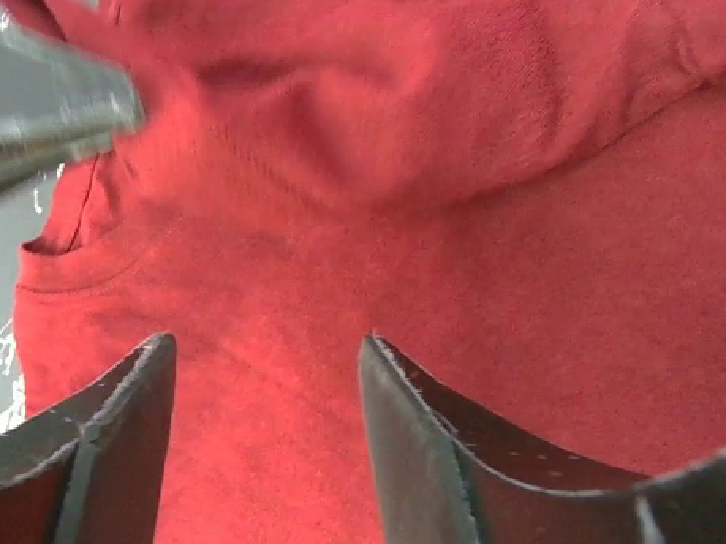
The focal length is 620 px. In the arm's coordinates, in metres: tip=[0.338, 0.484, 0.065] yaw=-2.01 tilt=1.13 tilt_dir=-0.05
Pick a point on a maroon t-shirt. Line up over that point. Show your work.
Maroon t-shirt: at (461, 122)
Going straight down, the gripper lands at: (365, 349)
Error right in the picture ≈ 0.040 m
Error up in the picture ≈ 0.055 m
Picture right, in the arm's axes = (cos(yaw), sin(yaw)) = (cos(-2.01), sin(-2.01)) = (-0.425, -0.905)
Picture up, in the arm's axes = (-sin(yaw), cos(yaw)) = (0.905, -0.425)
Move = error right × picture right + error up × picture up = 0.040 × (-0.425, -0.905) + 0.055 × (0.905, -0.425) = (0.033, -0.060) m
Goal = tip + move = (0.338, 0.484) + (0.033, -0.060) = (0.371, 0.424) m
Distance to move = √(0.033² + (-0.060)²) = 0.068 m
Lined up to begin with (within 0.02 m)? 0.068 ≥ 0.02, so no
